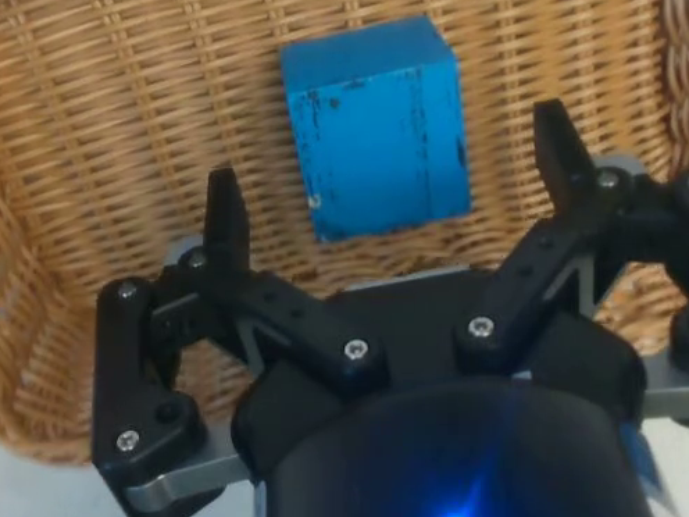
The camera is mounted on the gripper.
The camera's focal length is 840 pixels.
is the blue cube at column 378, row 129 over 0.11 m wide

No

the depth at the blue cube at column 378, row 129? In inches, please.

9.8 in

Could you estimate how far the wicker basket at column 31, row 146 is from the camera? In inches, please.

12.0 in

